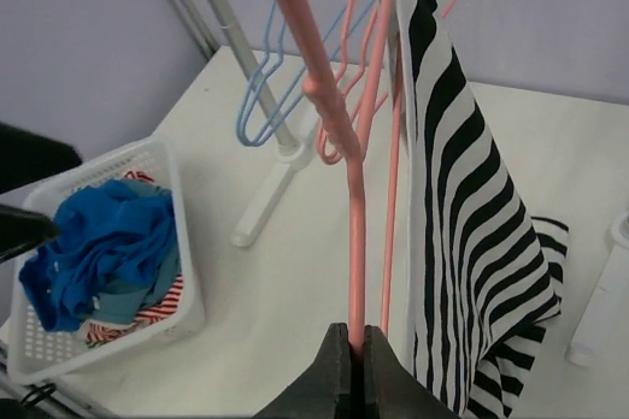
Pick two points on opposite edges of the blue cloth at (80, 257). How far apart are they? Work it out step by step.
Actual size ≈ 22.3 cm
Opposite edges: (24, 287), (173, 210)
Size in the image = sqrt((173 - 24)^2 + (287 - 210)^2) = 168 px
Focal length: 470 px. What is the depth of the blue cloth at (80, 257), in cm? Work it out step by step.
Depth = focal length * actual size / size in the image = 470 * 22.3 / 168 = 62.4 cm
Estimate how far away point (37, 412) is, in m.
0.664
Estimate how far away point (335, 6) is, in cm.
77.0
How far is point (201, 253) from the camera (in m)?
0.743
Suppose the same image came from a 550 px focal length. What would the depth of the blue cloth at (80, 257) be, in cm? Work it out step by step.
Depth = focal length * actual size / size in the image = 550 * 22.3 / 168 = 73.0 cm
